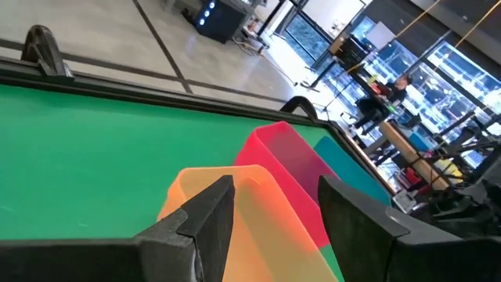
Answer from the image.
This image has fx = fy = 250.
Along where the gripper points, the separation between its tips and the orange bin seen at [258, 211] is 181 millimetres.
